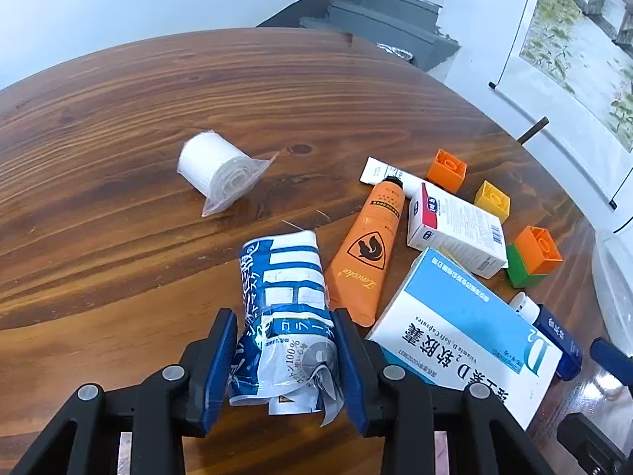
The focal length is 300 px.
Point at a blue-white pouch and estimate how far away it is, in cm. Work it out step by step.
Position in the image: (285, 305)
Edge pixels: (240, 336), (334, 326)
Size in the image = sqrt((334 - 240)^2 + (336 - 326)^2) = 95 px
True size: about 3.5 cm
Depth = focal length * true size / size in the image = 300 * 3.5 / 95 = 11.1 cm
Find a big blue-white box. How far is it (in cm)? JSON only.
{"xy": [463, 338], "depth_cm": 10.6}
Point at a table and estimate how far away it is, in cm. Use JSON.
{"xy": [94, 161], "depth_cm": 21.6}
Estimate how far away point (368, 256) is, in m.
0.159
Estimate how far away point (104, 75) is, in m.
0.344
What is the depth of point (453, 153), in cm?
29.0
